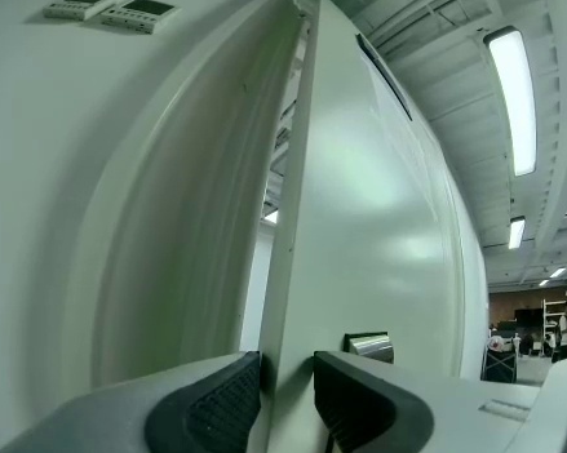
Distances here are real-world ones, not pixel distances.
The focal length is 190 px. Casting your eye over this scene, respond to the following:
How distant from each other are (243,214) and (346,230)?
0.079m

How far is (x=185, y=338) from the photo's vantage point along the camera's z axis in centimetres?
10.8

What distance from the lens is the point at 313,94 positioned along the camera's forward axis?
160 mm

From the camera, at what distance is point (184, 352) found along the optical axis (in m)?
0.104

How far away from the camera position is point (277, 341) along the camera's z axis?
0.095 metres

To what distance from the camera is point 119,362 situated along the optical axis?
81mm

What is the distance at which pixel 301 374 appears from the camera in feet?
0.309

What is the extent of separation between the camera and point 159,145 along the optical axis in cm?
13.6

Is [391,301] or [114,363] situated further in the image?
[391,301]

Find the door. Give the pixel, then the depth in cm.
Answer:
[371,230], 15.6 cm

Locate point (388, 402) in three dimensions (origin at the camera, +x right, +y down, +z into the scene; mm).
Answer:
(37, 60, 46)

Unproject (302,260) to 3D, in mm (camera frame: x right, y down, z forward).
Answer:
(12, 20, 113)

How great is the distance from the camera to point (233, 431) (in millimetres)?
59

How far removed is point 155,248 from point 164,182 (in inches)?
1.95

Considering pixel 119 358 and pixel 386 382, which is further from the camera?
pixel 119 358

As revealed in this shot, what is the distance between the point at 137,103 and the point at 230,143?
0.091m

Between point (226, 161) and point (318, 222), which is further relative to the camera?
point (226, 161)

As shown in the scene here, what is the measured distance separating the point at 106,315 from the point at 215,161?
0.457 ft
